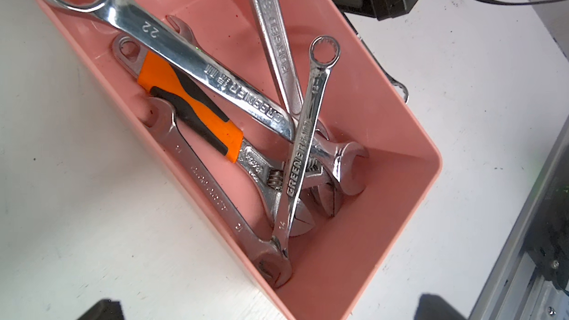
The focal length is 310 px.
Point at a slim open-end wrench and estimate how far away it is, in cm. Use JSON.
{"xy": [273, 263], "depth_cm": 23.8}
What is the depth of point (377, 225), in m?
0.221
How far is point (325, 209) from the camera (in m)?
0.264
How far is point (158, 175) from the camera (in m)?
0.231
